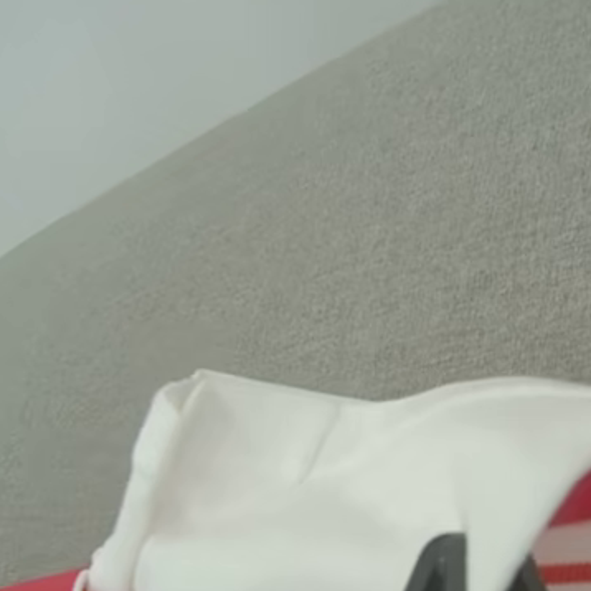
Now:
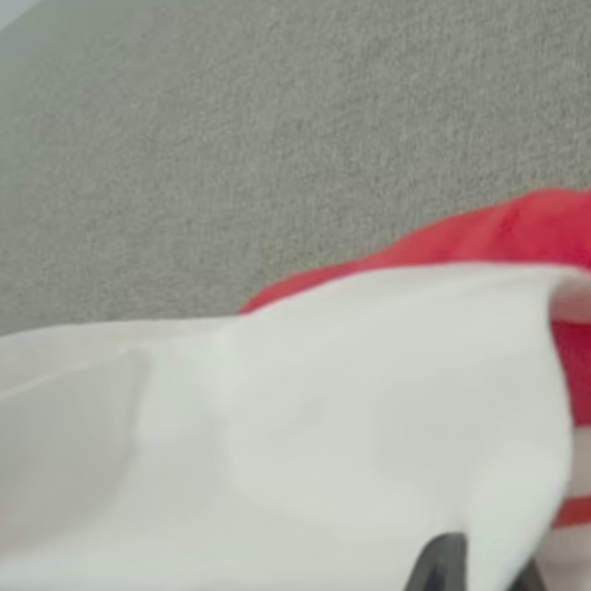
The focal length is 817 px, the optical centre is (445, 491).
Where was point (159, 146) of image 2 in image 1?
[260, 347]
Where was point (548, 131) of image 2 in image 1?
out of view
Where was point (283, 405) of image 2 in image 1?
out of view
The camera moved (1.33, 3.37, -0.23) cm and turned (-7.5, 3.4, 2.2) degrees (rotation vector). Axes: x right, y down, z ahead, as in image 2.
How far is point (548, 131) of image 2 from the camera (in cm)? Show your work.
Match in image 1: out of view, so can't triangulate
Depth by eye ≈ 18.1 cm
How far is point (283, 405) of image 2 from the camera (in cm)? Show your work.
Match in image 1: out of view, so can't triangulate
Depth by eye ≈ 11.9 cm
